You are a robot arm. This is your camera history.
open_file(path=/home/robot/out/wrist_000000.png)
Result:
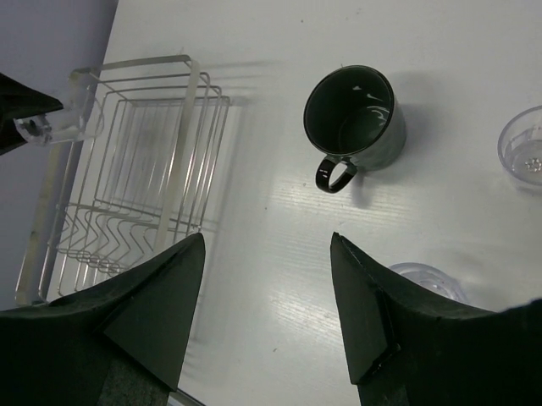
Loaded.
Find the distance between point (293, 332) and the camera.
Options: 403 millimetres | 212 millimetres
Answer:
403 millimetres
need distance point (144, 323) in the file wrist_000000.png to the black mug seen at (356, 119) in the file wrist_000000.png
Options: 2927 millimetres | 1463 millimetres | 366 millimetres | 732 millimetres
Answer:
366 millimetres
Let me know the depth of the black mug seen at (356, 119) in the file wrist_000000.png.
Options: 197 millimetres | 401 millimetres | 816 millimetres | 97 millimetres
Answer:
401 millimetres
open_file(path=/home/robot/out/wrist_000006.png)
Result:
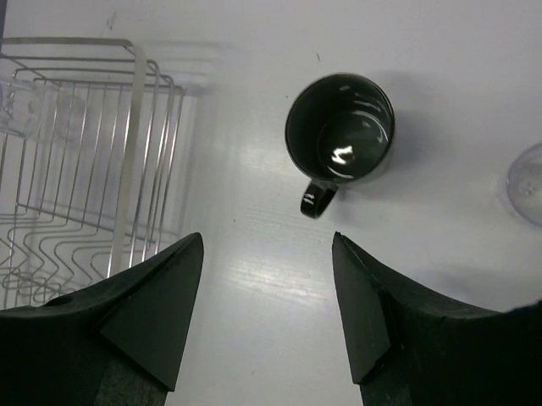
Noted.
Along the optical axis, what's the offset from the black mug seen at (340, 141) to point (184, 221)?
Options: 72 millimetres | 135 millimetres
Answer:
72 millimetres
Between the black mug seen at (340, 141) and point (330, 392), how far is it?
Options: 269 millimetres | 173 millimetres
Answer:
269 millimetres
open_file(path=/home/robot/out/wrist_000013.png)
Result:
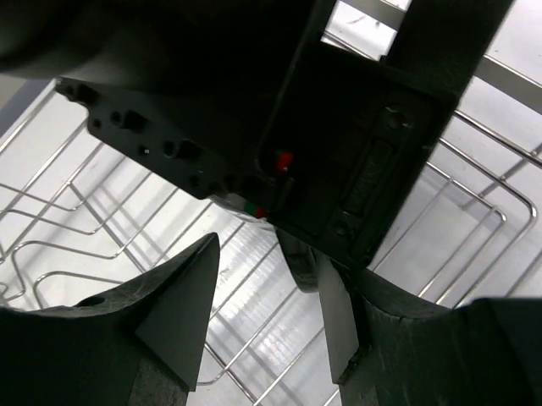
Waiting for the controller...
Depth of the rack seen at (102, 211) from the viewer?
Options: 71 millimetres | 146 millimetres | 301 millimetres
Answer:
301 millimetres
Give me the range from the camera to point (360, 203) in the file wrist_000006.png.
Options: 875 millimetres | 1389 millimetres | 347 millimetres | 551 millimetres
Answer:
347 millimetres
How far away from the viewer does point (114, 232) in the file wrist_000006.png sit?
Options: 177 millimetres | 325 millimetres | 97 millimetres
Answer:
325 millimetres
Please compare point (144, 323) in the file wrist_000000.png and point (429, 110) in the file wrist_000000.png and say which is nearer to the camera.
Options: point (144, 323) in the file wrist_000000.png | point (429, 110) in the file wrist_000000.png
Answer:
point (144, 323) in the file wrist_000000.png
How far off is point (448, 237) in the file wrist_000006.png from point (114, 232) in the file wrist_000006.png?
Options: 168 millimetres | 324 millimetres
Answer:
324 millimetres
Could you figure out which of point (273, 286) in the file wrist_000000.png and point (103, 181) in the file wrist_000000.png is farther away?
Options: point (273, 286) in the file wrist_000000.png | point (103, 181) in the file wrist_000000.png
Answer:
point (103, 181) in the file wrist_000000.png
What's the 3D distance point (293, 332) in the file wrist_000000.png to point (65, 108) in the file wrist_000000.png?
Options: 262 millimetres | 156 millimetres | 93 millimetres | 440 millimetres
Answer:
440 millimetres
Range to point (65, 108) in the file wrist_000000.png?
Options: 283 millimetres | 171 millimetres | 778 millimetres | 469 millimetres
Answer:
469 millimetres
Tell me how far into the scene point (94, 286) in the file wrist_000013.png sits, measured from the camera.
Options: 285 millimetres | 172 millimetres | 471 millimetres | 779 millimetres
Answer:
285 millimetres
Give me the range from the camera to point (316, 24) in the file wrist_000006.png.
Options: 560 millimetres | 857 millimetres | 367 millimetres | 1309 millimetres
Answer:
367 millimetres
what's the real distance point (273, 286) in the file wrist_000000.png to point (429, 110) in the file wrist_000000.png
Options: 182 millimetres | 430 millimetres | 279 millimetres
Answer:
279 millimetres
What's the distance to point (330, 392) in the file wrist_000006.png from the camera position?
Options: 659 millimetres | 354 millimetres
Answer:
354 millimetres
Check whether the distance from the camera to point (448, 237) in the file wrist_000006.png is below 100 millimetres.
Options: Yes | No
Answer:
No
